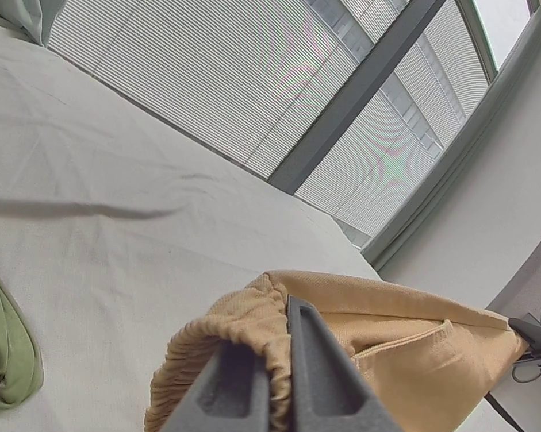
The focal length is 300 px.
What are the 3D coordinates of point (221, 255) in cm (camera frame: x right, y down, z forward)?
(-10.4, 8.6, 63.8)

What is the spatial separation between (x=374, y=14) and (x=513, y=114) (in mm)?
1417

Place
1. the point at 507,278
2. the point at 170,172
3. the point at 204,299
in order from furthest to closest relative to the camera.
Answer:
the point at 507,278, the point at 170,172, the point at 204,299

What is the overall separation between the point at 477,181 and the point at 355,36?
1391 mm

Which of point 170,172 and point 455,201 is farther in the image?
point 455,201

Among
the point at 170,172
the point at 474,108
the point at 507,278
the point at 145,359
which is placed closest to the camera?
the point at 145,359

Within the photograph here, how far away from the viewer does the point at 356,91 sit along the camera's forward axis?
1.411m

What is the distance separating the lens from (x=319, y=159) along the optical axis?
1.521 m

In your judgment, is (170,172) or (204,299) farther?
(170,172)

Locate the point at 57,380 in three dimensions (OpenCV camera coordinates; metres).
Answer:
(-0.201, 0.170, 0.241)

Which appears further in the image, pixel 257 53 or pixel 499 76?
pixel 499 76

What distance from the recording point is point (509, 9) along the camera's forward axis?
5.006 feet

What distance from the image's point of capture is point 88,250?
0.390 metres

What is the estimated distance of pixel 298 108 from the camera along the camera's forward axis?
1.429m

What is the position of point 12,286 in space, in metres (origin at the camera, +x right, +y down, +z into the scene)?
(-0.276, 0.091, 0.265)

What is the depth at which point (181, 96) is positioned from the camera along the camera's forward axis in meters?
1.128

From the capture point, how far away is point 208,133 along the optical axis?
4.236 feet

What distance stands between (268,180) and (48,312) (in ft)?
4.559

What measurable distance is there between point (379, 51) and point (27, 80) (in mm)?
1541

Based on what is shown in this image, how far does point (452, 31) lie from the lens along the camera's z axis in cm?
143.3

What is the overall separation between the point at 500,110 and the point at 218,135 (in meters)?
2.075

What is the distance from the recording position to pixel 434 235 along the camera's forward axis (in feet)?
6.594

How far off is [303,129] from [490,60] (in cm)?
163.5
